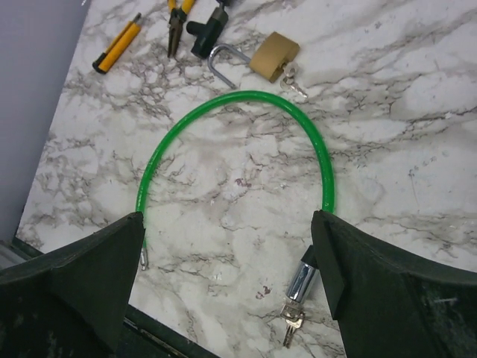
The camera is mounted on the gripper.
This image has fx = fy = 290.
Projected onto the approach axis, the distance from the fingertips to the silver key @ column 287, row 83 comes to 253mm.
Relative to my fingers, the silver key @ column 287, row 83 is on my right.
